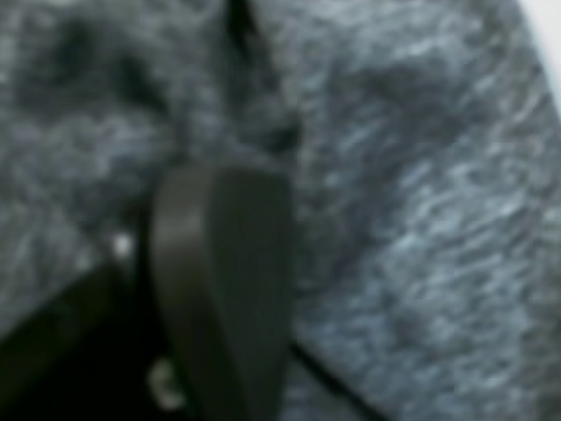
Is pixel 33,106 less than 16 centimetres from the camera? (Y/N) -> Y.
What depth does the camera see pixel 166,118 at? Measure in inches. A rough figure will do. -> Looks like 5 inches.
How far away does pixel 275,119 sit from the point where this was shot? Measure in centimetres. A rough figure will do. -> The depth is 12 centimetres.
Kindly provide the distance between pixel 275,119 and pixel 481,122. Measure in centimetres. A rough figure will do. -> Best guess: 4 centimetres.
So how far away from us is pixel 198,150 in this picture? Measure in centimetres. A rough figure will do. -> I'd say 12 centimetres.
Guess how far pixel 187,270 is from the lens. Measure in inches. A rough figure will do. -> Looks like 3 inches.
